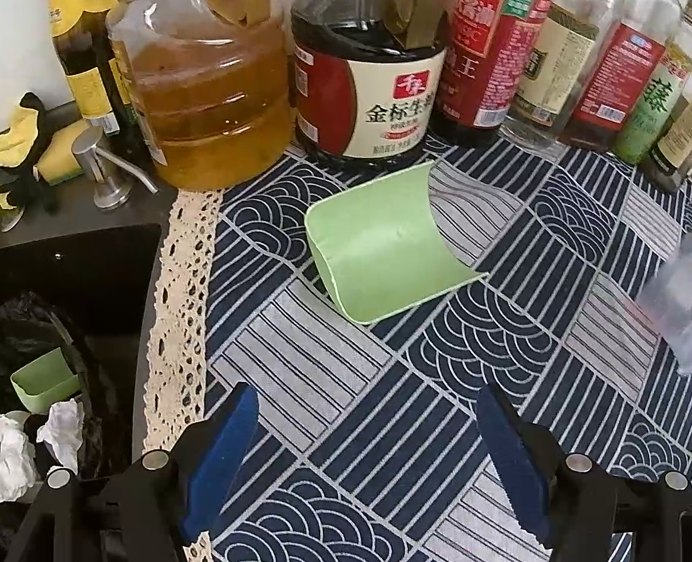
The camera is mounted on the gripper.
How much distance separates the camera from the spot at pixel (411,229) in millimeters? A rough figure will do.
approx. 219 millimetres
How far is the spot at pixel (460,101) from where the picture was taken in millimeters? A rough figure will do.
approx. 242 millimetres
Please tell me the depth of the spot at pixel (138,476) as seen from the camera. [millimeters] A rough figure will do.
approx. 65 millimetres
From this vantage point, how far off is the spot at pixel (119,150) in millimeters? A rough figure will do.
approx. 240 millimetres
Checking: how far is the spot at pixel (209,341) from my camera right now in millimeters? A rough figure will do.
approx. 195 millimetres
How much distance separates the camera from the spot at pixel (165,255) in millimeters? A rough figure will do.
approx. 220 millimetres
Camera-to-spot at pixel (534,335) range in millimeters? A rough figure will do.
approx. 202 millimetres
